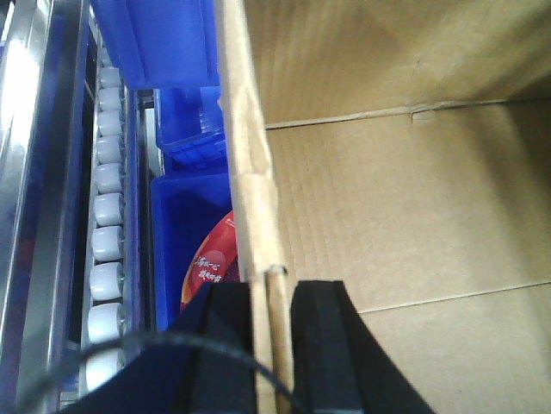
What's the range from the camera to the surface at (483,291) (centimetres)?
Around 30.1 cm.
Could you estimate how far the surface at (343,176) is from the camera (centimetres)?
It's roughly 32.0 cm from the lens.
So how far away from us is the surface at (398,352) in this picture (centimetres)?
28.5 cm.
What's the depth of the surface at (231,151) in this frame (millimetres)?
Looks like 114 mm.
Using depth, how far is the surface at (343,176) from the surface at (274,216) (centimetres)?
Around 22.0 cm, point to point.
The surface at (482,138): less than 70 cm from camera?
Yes.
